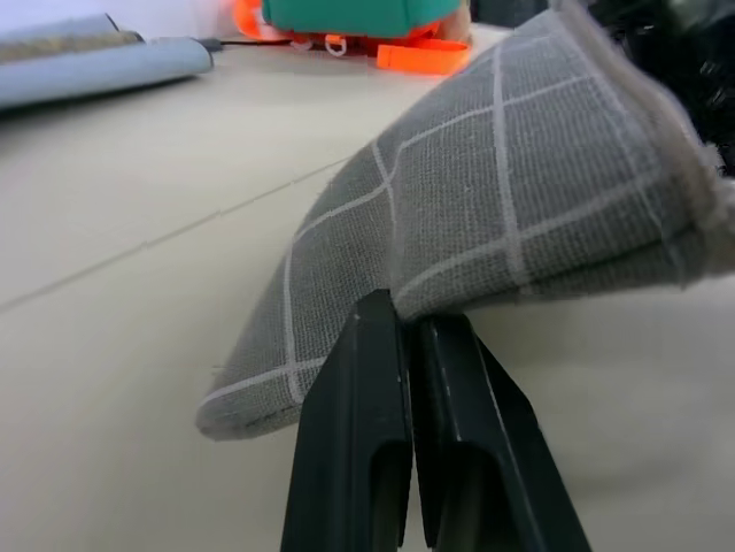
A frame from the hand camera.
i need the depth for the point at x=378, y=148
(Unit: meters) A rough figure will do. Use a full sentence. The estimated depth of the point at x=378, y=148 from the camera is 0.14 m.
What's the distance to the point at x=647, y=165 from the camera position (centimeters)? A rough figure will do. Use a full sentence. The point at x=647, y=165 is at a depth of 6 cm.
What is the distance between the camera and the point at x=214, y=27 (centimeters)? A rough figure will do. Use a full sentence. From the lens, the point at x=214, y=27 is about 64 cm away.
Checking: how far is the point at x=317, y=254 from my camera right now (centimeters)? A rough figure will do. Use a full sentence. From the viewpoint of this photo, the point at x=317, y=254 is 12 cm away.
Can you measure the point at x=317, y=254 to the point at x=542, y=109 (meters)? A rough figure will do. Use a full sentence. A string stretched from the point at x=317, y=254 to the point at x=542, y=109 would measure 0.06 m.
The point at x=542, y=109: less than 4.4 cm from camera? No
